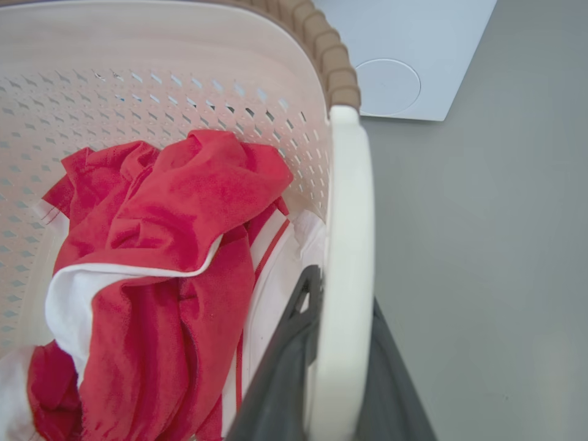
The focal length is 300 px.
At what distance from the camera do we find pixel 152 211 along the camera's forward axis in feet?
0.46

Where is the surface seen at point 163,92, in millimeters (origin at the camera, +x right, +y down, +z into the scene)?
(-75, -74, 189)

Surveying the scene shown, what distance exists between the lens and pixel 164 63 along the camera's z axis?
0.18 meters

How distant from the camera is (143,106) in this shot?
0.20 meters

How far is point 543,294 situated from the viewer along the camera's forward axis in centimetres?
25.3

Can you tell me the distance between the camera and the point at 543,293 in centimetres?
25.3

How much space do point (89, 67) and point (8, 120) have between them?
0.238 ft

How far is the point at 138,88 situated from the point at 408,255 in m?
0.27

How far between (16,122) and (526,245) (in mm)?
411

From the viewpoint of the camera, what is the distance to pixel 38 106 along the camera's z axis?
0.21 m

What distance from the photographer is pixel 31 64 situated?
0.617ft

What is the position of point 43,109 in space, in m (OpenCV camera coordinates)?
(-0.158, -0.070, 0.209)

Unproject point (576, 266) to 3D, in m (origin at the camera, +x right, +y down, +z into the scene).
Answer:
(0.269, 0.042, 0.254)

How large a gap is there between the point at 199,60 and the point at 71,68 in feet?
0.27

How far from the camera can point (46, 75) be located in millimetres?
192

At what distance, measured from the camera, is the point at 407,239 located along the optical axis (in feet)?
1.02
